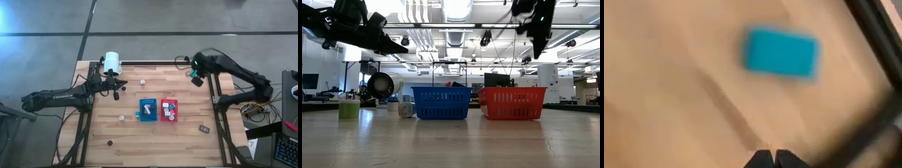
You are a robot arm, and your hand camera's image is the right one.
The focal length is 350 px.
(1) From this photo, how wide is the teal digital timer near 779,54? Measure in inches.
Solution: 1.5 inches
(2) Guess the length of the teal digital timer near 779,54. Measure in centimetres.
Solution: 7.0 centimetres
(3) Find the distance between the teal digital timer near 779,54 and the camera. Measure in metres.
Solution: 0.298 metres
